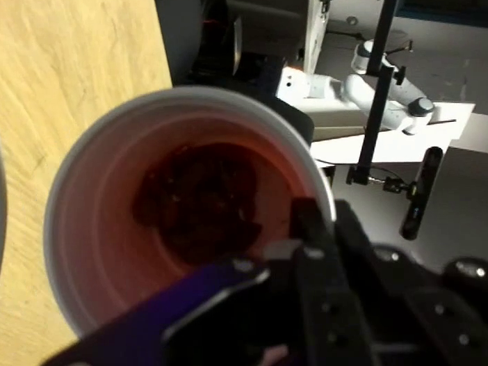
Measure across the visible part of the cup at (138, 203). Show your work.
True size: about 9.6 cm
Endpoints: (45, 246), (297, 130)
Size in the image = sqrt((297 - 45)^2 + (246 - 130)^2) = 277 px
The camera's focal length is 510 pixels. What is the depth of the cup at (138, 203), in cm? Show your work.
Depth = focal length * true size / size in the image = 510 * 9.6 / 277 = 17.7 cm
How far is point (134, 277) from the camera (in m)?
0.21
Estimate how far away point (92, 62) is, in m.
0.36
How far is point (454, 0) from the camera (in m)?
3.77
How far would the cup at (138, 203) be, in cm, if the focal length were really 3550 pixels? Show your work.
Depth = focal length * true size / size in the image = 3550 * 9.6 / 277 = 123.0 cm
